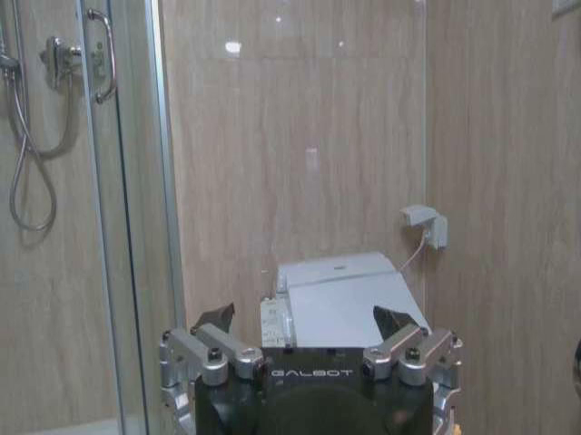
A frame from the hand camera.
pixel [194, 105]-to-pixel [396, 265] depth gap	0.18 m.
range pixel [79, 197] to pixel [281, 143]	0.80 m.
pixel [338, 138] depth	1.25 m.
depth reading for pixel [250, 212]	1.22 m.
dist pixel [194, 105] to pixel [250, 212]	0.38 m.
